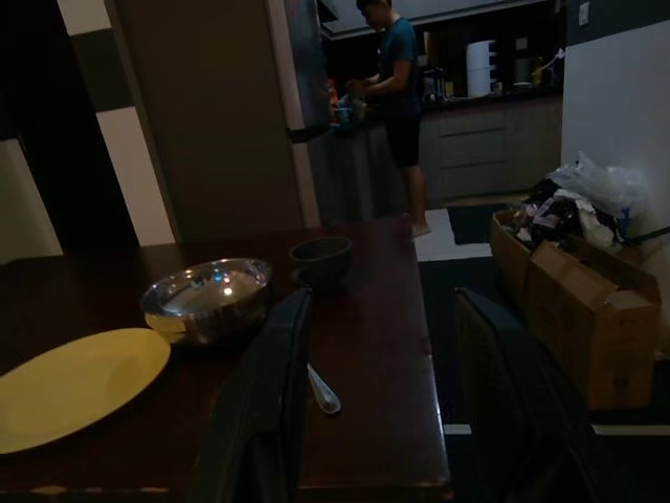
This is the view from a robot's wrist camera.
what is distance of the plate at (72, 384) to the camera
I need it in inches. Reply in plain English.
From the lens, the plate at (72, 384) is about 19.0 in away.
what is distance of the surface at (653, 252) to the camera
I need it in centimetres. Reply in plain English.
Measured from the camera, the surface at (653, 252) is 135.9 cm away.
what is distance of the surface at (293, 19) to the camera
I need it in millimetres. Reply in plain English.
From the lens, the surface at (293, 19) is about 1255 mm away.
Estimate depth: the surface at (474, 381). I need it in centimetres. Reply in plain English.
Relative to the camera, the surface at (474, 381) sits at a depth of 9.3 cm.
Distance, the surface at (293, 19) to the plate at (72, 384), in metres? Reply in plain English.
Between the surface at (293, 19) and the plate at (72, 384), the distance is 1.156 m.
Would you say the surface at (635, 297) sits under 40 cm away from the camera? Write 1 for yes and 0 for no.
0
